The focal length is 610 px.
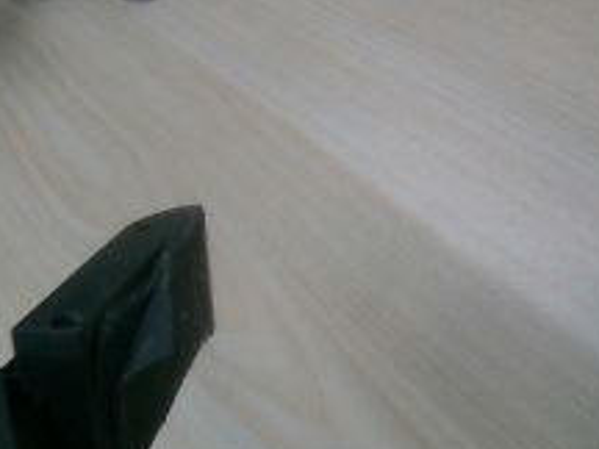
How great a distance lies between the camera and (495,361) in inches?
4.79

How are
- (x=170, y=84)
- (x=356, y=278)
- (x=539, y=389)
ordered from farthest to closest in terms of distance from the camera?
(x=170, y=84) > (x=356, y=278) > (x=539, y=389)

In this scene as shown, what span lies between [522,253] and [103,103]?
147 mm

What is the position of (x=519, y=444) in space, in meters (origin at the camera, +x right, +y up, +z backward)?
(0.043, -0.043, -0.114)

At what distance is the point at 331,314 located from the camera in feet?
0.466

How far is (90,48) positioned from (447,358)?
0.173 m

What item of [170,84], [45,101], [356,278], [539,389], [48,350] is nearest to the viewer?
[48,350]

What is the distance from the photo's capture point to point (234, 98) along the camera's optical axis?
0.185m

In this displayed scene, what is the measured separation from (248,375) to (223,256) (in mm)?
33

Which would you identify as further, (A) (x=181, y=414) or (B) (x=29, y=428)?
(A) (x=181, y=414)

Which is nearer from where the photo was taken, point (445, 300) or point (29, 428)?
point (29, 428)

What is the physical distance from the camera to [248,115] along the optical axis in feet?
0.590

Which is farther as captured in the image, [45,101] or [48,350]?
[45,101]

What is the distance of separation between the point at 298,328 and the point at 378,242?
0.028 meters

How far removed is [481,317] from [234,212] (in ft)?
0.239

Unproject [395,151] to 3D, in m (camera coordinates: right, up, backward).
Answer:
(0.025, 0.019, -0.153)

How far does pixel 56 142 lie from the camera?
0.211 m

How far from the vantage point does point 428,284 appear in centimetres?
13.5

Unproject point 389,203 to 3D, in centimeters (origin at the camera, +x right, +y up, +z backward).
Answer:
(2.3, 0.5, -14.8)

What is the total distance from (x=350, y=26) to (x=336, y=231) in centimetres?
6.7

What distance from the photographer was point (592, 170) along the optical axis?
0.129 meters

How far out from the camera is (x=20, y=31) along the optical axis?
250 mm

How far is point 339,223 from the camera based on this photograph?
0.151 m
